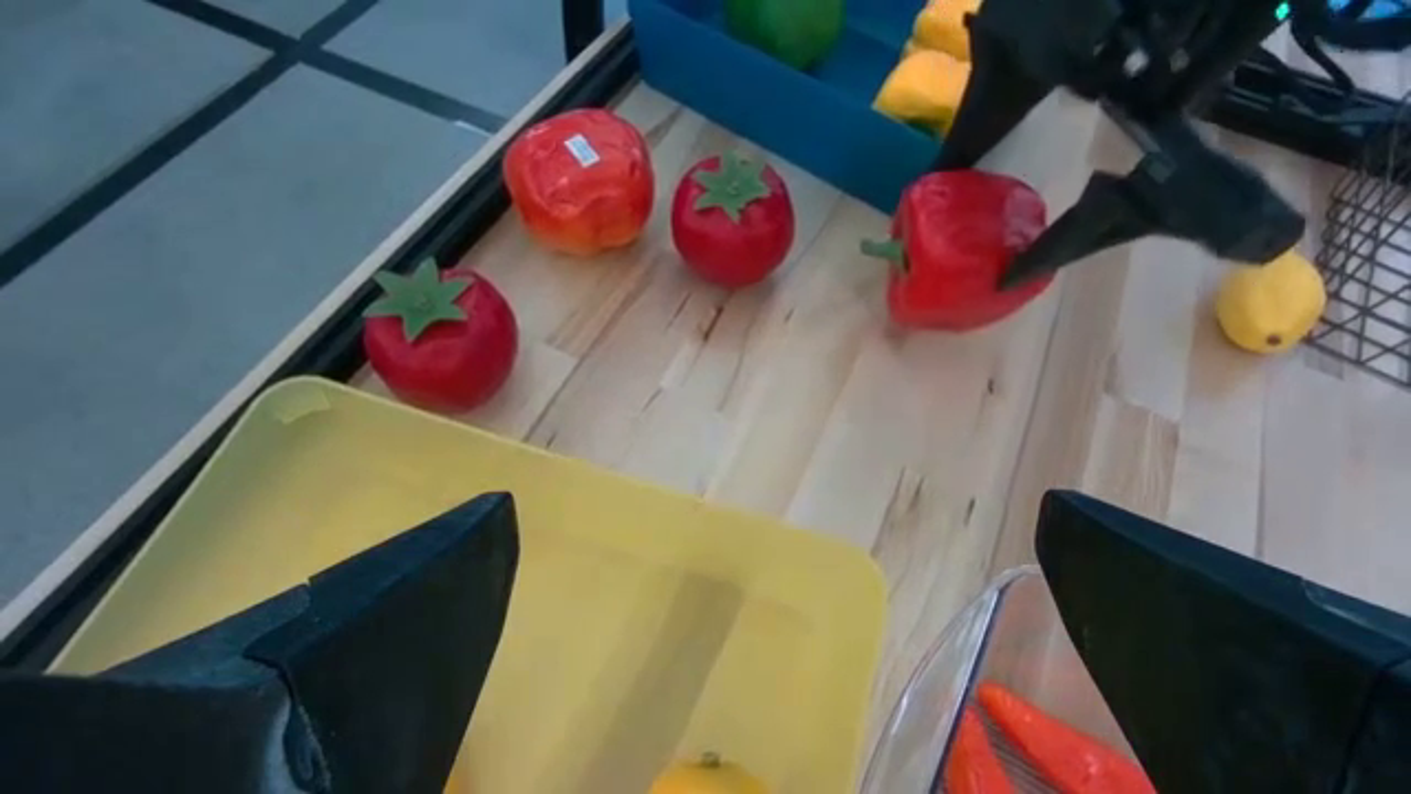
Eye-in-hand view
(1) Is the red tomato at [733, 208] less than 0.084 metres in width? True or false?
Solution: True.
(2) Would a person carrying the blue bin at [801, 111] over to the green calyx at [419, 296] have to move it toward the right or the left side of the photo?
Solution: Left.
(3) Someone wants to drag the green calyx at [419, 296] to the yellow bin at [693, 640]. Do they drag it right or left in the picture?
Solution: Right.
(4) With respect to the yellow bin at [693, 640], does the green calyx at [419, 296] appear down or up in the frame?
Solution: Up.
(5) If the red tomato at [733, 208] stays put, which way does the green calyx at [419, 296] go to reach it, right or left?
Solution: Right.
(6) In the image, should the red tomato at [733, 208] move up or down to reach the yellow bin at [693, 640]?
Solution: Down.
